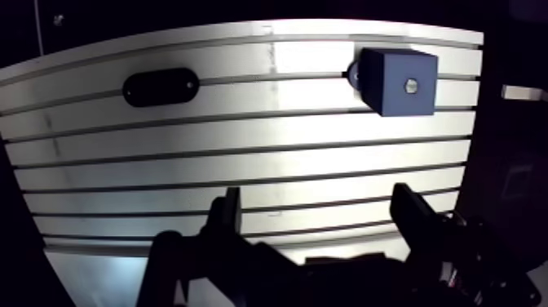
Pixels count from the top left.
Question: Need depth of the point at 341,24 from the camera.
Options: 0.63 m | 1.09 m | 0.36 m
Answer: 0.36 m

Question: please estimate depth for the point at 202,52
Options: 0.19 m | 0.37 m | 0.72 m
Answer: 0.37 m

Question: Is the point at 291,146 nearer the camera than the blue cube @ 398,81 is?
Options: No | Yes
Answer: No

Question: ok so the point at 338,135 and the point at 304,34, which one is further away from the camera in this shot
Options: the point at 338,135 | the point at 304,34
Answer: the point at 338,135

Question: In the actual world, the point at 87,247 is how far from the blue cube @ 398,81?
Options: 0.57 m | 2.51 m | 1.20 m
Answer: 0.57 m

Question: Check if the point at 428,40 is closer to camera than the point at 87,247.
Options: No | Yes
Answer: Yes

